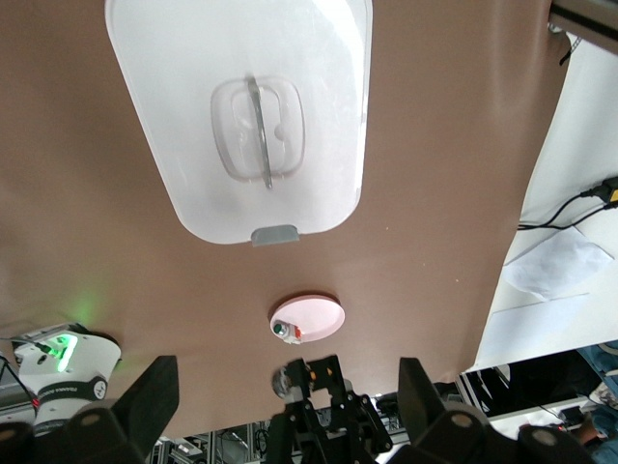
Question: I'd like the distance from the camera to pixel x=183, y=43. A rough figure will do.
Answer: approx. 334 millimetres

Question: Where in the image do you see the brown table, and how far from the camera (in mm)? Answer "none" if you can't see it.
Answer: x=434, y=145, 640 millimetres

